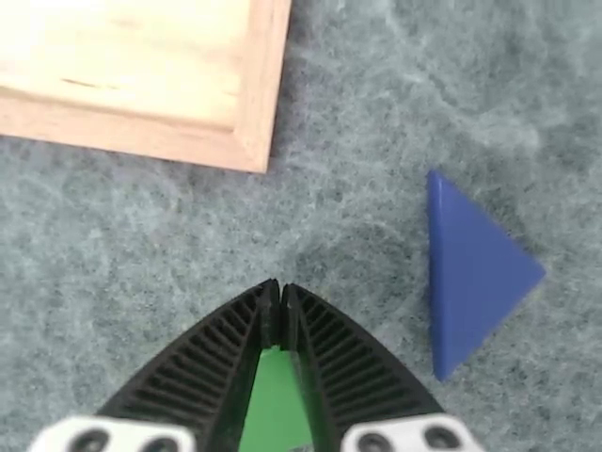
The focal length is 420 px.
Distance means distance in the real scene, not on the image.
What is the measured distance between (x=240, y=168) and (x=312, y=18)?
1.88 inches

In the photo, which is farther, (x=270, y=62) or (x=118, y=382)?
(x=118, y=382)

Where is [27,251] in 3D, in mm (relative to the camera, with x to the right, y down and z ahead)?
(-85, 8, 127)

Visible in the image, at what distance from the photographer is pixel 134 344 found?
13.6 cm

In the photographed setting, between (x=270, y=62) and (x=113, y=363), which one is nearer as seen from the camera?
(x=270, y=62)

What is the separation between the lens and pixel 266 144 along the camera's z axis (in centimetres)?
11.9

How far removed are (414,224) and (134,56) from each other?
0.315 ft

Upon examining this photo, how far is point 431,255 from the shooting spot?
5.39 inches

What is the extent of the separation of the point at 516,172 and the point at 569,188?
19 millimetres

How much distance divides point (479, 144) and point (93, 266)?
0.12 m

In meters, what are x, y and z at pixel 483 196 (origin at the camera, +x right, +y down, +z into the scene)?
(0.056, -0.010, 0.137)

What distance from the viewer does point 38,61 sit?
11.5 centimetres

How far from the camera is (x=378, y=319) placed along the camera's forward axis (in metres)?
0.14

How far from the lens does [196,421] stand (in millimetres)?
78

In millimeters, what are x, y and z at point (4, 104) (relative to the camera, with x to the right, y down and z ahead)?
(-80, -32, 110)

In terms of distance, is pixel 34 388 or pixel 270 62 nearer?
pixel 270 62

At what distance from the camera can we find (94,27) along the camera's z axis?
0.375 feet

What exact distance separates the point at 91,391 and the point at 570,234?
0.544ft

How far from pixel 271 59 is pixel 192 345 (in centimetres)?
7.6

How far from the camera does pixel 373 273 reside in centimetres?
13.9

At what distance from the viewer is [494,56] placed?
5.08 inches
